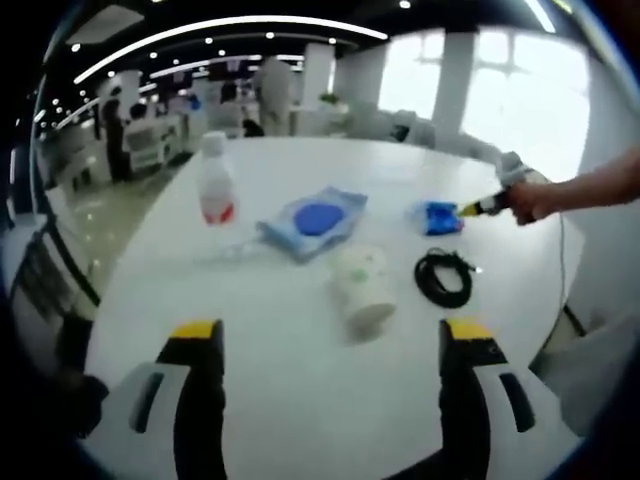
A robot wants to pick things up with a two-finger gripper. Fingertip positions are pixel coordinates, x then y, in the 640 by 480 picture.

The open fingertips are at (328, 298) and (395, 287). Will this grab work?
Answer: Yes

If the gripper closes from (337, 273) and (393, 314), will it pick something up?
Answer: No

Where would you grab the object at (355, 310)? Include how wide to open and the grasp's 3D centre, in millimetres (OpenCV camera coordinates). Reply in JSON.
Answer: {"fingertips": [[328, 291], [392, 283]], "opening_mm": 80, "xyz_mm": [39, 60, 239]}

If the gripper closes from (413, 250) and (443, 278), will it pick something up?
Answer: Yes

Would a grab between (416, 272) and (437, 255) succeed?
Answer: No

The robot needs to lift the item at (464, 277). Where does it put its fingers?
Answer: [[422, 248], [448, 274]]

